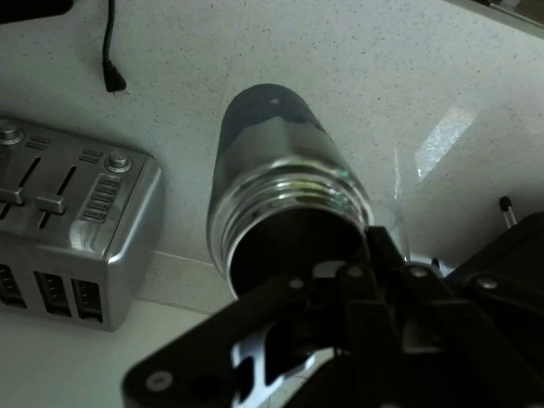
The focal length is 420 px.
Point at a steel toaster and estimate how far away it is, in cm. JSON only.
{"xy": [32, 209], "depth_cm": 51.0}
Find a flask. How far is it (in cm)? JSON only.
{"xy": [276, 141], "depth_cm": 17.3}
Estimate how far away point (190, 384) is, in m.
0.084
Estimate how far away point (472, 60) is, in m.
0.492
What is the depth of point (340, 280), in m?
0.121
